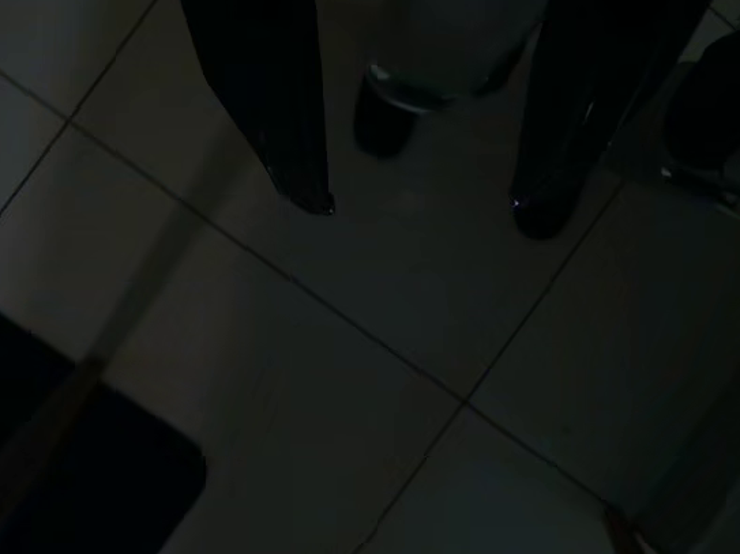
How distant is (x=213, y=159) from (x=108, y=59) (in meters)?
0.17

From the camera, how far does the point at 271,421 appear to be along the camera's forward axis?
688 mm

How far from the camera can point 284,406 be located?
0.69 metres

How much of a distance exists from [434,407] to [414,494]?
0.12 m

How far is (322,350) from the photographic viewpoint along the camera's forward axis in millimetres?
683

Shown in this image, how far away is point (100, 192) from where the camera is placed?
66.0 cm

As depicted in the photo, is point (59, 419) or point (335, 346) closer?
point (59, 419)

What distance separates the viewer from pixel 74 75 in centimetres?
63.7

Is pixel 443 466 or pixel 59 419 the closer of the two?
pixel 59 419

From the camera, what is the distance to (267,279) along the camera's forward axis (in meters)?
0.68

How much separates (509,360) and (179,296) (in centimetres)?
42.2

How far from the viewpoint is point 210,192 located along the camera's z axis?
2.166 ft

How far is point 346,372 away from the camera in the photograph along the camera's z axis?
685 mm

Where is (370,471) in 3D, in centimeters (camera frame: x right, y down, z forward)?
(0.0, 25.0, 69.6)

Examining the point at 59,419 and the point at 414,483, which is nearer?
the point at 59,419

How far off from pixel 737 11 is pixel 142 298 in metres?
0.83

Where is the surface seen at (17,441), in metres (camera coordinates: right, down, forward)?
(-0.330, 0.154, 0.507)

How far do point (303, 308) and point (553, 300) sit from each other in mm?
317

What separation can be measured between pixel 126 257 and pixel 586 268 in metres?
0.58

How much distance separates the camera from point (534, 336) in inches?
27.03

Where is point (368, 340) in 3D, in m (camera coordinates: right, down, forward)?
(-0.002, 0.081, 0.683)
